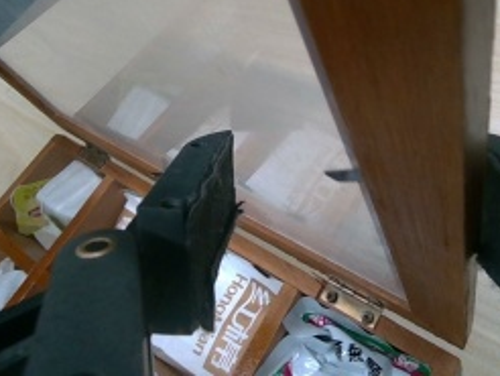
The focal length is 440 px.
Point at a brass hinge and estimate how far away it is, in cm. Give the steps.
Pixel: (348, 301)
Edge pixels: (322, 289), (378, 318)
Size in the image = √((378 − 322)² + (318 − 289)²) = 63 px
Actual size ≈ 2.4 cm
Depth = focal length × actual size ÷ size in the image = 440 × 2.4 ÷ 63 = 16.8 cm
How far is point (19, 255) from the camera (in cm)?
23.1
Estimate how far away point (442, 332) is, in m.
0.153
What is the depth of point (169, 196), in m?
0.073
